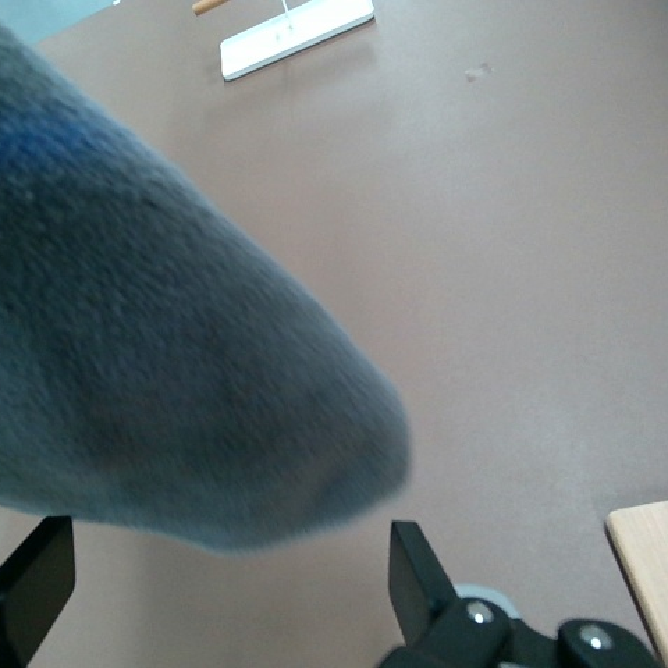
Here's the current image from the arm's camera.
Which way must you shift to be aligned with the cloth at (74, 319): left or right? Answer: left
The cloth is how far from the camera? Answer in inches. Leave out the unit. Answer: 4.5
